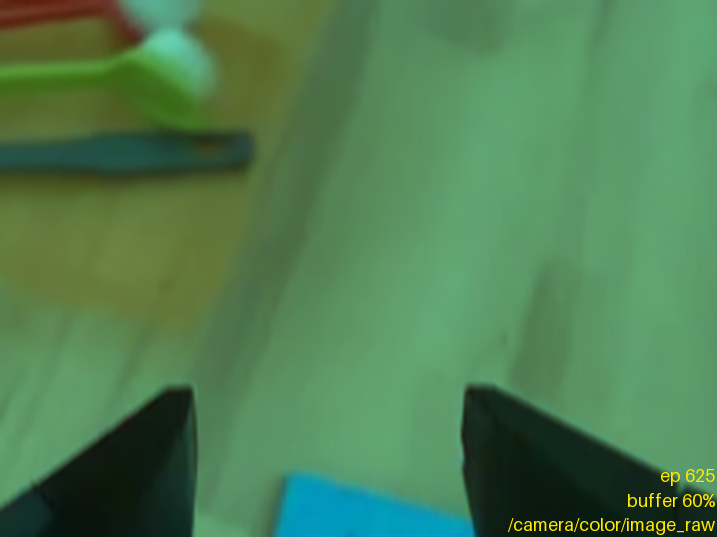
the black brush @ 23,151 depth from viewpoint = 34.3 cm
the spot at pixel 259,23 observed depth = 40.1 cm
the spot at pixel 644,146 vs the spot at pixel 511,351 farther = the spot at pixel 644,146
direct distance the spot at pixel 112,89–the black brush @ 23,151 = 5.0 cm
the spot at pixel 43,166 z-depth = 34.4 cm
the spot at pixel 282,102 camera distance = 39.4 cm
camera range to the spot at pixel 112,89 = 36.1 cm
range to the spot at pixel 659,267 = 40.8 cm
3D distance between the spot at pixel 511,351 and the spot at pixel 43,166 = 22.8 cm
